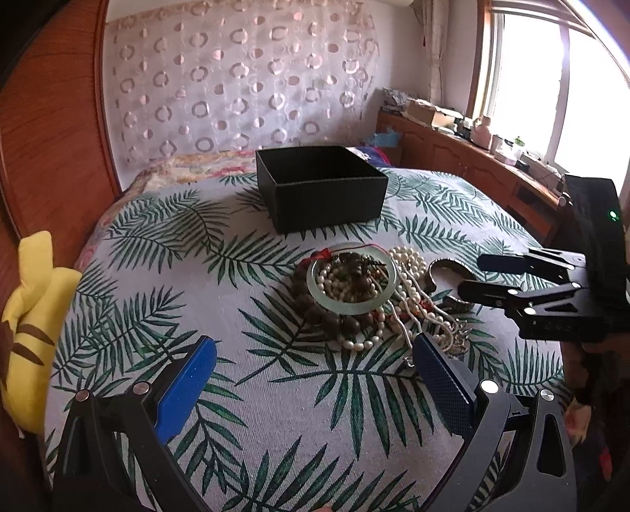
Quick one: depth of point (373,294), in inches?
7.5 in.
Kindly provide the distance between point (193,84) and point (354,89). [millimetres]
1372 mm.
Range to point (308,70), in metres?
1.508 m.
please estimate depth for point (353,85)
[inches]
65.6 in.
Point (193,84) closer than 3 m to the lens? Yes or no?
Yes.
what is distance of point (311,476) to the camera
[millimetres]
98 mm.
